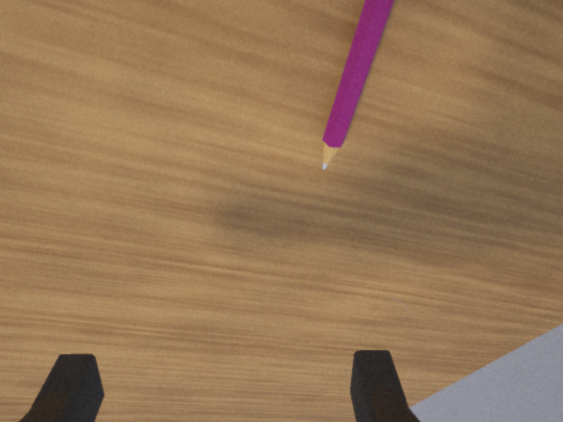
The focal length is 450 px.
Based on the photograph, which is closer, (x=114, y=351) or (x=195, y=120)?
(x=195, y=120)

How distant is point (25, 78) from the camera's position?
5.15 inches

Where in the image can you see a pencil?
[361,53]

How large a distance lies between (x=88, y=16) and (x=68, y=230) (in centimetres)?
9.6

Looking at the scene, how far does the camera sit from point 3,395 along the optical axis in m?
0.317

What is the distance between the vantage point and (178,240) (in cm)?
19.7

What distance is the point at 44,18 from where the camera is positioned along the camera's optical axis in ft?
0.387

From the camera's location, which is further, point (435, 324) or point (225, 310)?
point (435, 324)

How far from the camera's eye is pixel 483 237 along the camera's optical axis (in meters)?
0.216

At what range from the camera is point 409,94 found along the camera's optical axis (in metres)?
0.148

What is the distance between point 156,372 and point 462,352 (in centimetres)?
21.7

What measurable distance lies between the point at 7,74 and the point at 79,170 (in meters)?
0.040

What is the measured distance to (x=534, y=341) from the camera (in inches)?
88.94

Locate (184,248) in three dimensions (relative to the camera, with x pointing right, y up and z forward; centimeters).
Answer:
(-4.3, -1.7, 20.1)

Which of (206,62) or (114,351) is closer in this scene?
(206,62)

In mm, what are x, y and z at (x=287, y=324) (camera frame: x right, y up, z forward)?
(4, -67, 268)

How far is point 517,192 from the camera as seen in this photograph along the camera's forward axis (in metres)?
0.192

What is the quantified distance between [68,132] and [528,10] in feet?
0.471
